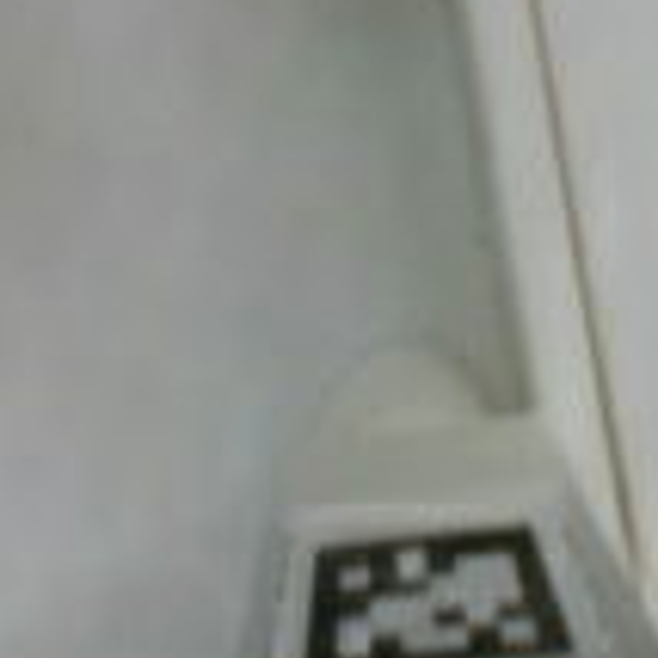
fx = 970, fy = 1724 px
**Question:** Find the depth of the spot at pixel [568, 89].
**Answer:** 10.5 centimetres.

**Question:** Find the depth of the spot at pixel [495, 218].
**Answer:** 11.2 centimetres.

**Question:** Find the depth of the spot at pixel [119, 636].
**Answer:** 14.4 centimetres.

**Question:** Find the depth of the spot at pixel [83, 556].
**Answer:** 14.3 centimetres.

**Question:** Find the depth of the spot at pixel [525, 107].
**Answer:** 10.6 centimetres.

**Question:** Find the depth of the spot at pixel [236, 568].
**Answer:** 14.1 centimetres.

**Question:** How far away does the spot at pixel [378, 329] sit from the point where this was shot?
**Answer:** 13.6 centimetres.

